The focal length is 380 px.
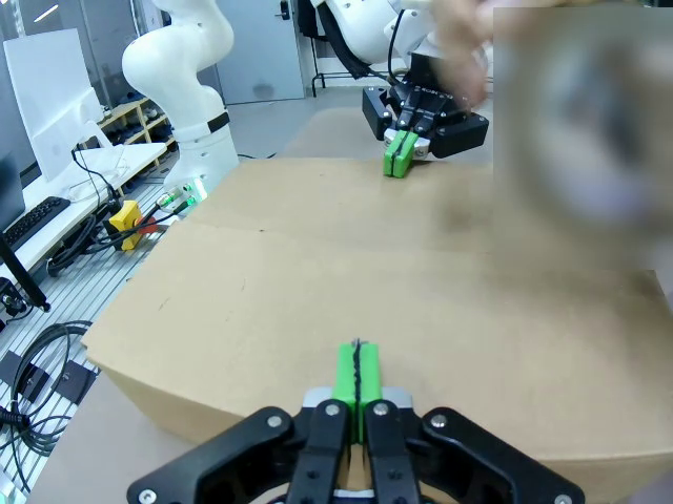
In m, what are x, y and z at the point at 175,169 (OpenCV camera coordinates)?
(-0.347, -0.190, 0.724)

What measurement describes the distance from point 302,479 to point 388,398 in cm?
4.8

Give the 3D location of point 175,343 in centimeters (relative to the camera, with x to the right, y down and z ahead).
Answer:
(-9.2, 4.6, 19.3)

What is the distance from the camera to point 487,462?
0.081 meters

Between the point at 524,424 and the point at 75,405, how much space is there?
0.571 meters

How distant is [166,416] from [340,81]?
163.08 inches

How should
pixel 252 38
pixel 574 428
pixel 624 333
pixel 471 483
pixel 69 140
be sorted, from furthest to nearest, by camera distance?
pixel 252 38 → pixel 69 140 → pixel 624 333 → pixel 574 428 → pixel 471 483

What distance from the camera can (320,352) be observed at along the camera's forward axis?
0.179 metres

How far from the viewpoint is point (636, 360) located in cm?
14.8

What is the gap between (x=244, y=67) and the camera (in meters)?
3.576

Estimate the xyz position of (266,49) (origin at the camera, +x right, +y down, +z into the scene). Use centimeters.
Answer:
(-76.6, -214.5, 339.9)

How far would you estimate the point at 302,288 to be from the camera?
0.215 meters

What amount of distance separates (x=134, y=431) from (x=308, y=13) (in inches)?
149.31

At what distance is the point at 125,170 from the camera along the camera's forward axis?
2.899ft

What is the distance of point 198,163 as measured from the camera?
0.687 metres

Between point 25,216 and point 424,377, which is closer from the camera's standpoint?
point 424,377

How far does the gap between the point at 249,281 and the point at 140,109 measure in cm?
305.7

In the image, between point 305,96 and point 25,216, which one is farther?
point 305,96

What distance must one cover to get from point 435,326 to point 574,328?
0.255 feet

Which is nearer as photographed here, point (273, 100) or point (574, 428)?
point (574, 428)

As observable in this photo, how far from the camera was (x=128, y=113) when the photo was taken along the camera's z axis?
2624 millimetres

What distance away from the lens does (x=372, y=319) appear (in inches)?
7.56

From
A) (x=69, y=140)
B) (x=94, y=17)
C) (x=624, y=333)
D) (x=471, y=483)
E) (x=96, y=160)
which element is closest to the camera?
(x=471, y=483)
